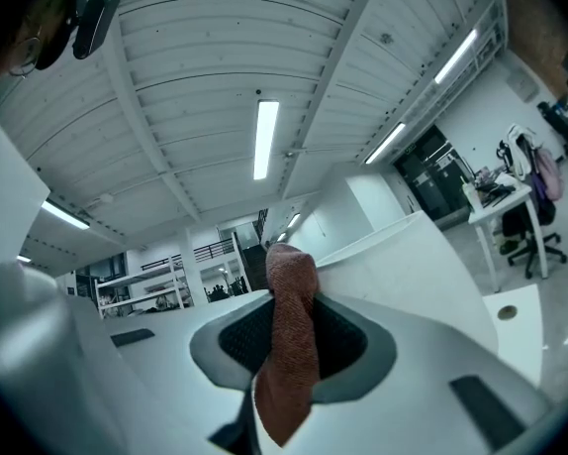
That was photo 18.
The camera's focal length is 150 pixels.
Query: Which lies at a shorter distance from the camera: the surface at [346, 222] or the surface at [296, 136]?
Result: surface at [296, 136]
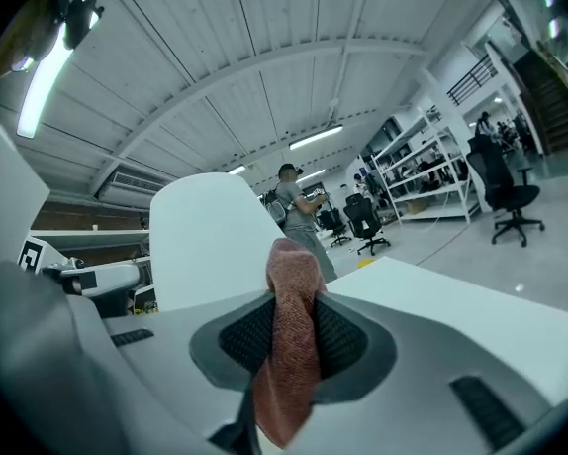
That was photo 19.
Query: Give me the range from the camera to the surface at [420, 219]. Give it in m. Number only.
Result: 2.65
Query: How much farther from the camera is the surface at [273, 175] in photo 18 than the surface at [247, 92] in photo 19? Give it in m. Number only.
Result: 1.41
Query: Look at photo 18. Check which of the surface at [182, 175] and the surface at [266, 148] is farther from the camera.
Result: surface at [182, 175]
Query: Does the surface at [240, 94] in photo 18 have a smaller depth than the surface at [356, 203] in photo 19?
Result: yep
